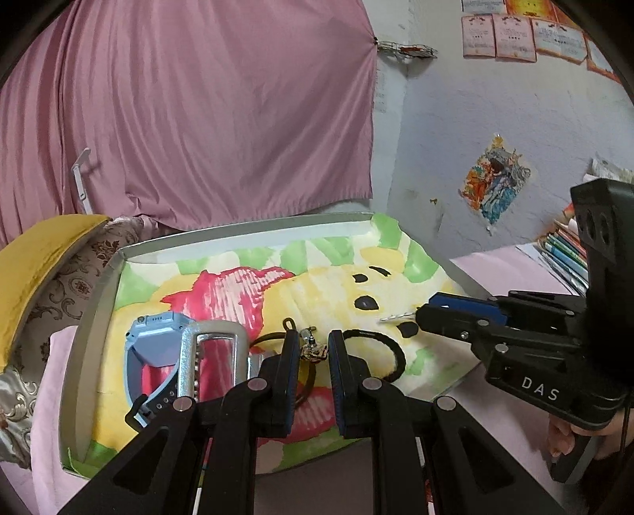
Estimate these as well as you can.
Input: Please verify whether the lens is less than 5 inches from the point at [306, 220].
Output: no
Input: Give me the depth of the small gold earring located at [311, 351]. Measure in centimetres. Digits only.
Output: 16.7
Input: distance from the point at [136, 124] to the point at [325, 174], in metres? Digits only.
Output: 0.992
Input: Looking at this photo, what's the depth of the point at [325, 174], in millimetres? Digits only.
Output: 1183
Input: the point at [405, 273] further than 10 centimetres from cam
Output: yes
